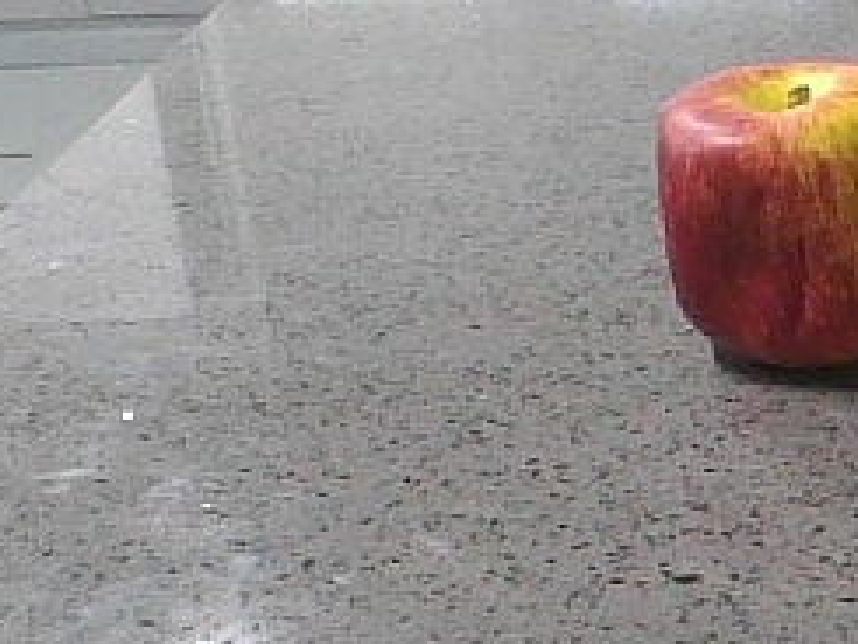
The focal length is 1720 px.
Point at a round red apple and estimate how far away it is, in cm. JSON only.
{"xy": [793, 218], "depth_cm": 38.6}
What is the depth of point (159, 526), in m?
0.363
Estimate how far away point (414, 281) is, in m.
0.480
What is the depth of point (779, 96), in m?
0.408
